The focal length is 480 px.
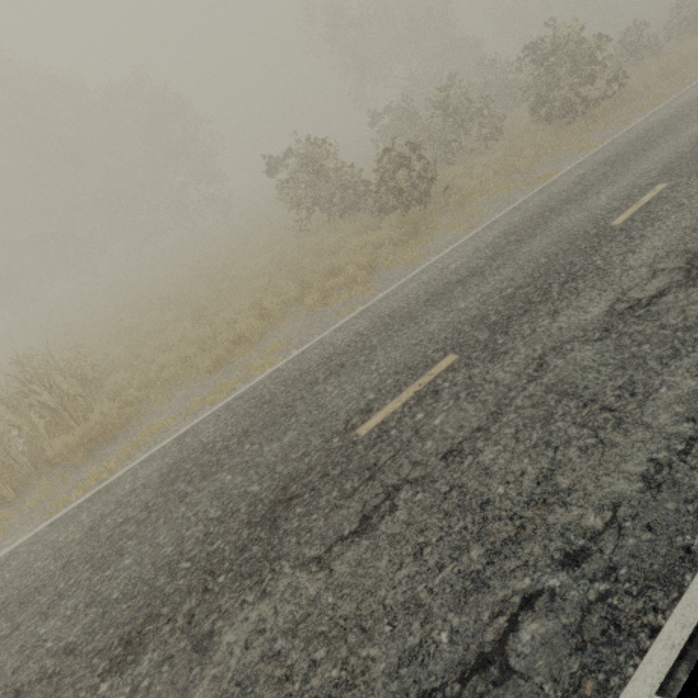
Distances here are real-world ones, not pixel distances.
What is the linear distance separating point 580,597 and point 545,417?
1896 mm

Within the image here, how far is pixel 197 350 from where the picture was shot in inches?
494

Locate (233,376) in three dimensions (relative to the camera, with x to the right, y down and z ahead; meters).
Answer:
(-2.36, 0.54, 10.17)

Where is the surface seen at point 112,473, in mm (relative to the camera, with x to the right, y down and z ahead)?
(-4030, 2106, 8580)

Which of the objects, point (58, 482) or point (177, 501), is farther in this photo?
point (58, 482)

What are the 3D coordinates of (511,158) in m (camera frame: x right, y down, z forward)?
(5.34, -6.29, 15.45)

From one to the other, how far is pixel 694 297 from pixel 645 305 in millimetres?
505

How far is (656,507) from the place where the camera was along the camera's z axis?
12.1 feet

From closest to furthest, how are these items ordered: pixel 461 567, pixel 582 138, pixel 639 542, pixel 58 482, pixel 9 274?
pixel 639 542
pixel 461 567
pixel 58 482
pixel 582 138
pixel 9 274

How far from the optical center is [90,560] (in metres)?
6.15

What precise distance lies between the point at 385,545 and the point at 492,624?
117cm

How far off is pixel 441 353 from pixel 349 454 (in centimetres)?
207

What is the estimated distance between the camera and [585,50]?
1709cm

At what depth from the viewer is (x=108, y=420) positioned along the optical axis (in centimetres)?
997

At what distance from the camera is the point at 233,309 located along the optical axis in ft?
46.5

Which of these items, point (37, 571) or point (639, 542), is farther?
point (37, 571)

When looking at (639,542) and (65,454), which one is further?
(65,454)

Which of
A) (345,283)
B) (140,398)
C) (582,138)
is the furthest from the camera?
(582,138)

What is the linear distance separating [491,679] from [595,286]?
17.1 feet

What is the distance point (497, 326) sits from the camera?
681 centimetres

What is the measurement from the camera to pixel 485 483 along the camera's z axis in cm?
452
